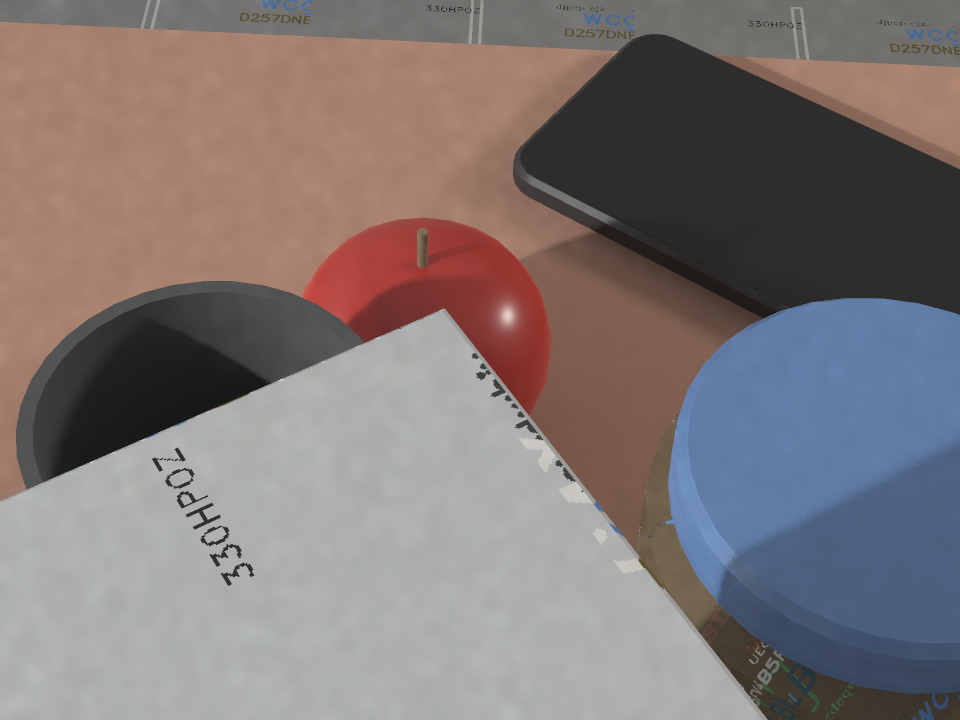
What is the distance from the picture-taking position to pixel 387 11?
1.87m

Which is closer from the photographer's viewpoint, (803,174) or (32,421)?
(32,421)

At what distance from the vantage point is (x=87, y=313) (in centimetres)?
44.9

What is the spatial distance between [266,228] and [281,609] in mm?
307

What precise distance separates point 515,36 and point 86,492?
1710 mm

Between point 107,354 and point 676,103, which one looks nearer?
point 107,354

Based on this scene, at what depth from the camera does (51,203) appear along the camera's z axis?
18.67 inches

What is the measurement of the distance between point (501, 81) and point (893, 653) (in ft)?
0.89

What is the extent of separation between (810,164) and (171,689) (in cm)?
34.8

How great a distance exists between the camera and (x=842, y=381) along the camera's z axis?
31.7cm

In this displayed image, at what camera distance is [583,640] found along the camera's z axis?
0.17m

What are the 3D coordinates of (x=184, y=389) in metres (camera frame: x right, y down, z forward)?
(-0.061, 0.006, 0.359)

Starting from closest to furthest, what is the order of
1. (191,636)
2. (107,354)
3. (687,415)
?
(191,636) < (687,415) < (107,354)

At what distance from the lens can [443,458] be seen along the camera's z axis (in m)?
0.18

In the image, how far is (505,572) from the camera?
0.17 m

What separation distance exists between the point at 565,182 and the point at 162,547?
31.0 centimetres

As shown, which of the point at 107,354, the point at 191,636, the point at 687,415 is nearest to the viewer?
the point at 191,636

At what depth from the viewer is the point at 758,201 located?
1.544 feet

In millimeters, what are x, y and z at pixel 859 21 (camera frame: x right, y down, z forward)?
(413, -368, 1882)

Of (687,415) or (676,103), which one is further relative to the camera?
(676,103)

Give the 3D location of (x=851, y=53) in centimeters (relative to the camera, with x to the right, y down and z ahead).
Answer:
(39.7, -32.7, 184.7)

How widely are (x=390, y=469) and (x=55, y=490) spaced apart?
3.5cm

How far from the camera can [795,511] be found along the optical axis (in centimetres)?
29.8
